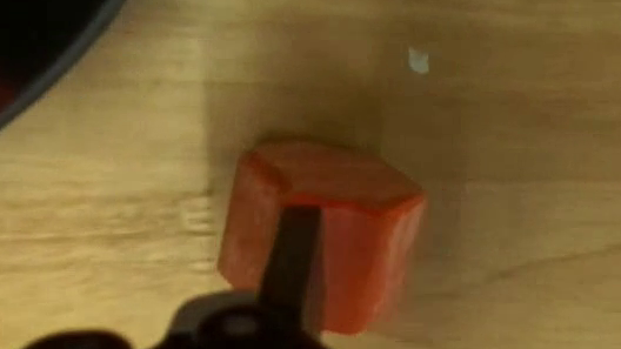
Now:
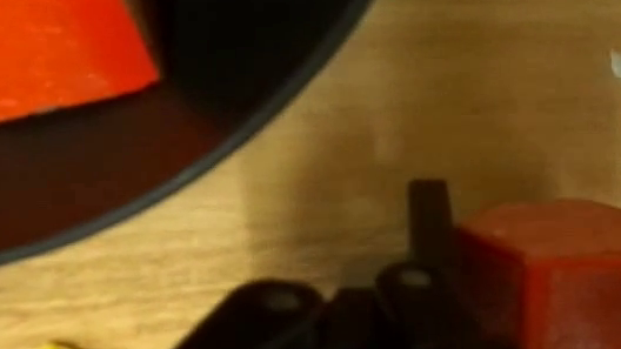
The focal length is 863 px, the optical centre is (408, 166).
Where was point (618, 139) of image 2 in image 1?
[413, 127]
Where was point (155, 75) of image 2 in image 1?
out of view
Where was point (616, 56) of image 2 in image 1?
[414, 53]
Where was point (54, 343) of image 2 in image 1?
out of view
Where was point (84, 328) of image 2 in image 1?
out of view
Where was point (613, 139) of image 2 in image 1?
[409, 127]
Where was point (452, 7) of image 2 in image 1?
out of view
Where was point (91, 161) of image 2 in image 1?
out of view
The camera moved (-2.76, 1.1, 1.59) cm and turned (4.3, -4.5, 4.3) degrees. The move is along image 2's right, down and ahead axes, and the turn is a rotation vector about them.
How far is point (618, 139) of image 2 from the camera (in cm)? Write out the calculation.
Same point in image 1: (413, 127)
Lens distortion: small
With the camera's turn undone = (413, 127) rotated by (-4.3, 4.5, -4.3) degrees = (480, 189)
Parallax in x = 480 - 618 = -138 px
Pixels from centre = 480 - 408 = 72 px
Depth = (focal length * move right - pixels from centre * move ahead) / parallax = (863 * (-2.76) - 72 * 1.59) / (-138) = (-2381.88 - 114.48) / (-138) = -2496.36 / (-138) = 18.1 cm
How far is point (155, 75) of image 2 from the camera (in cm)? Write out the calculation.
Same point in image 1: out of view, so can't triangulate
Depth ≈ 14.5 cm
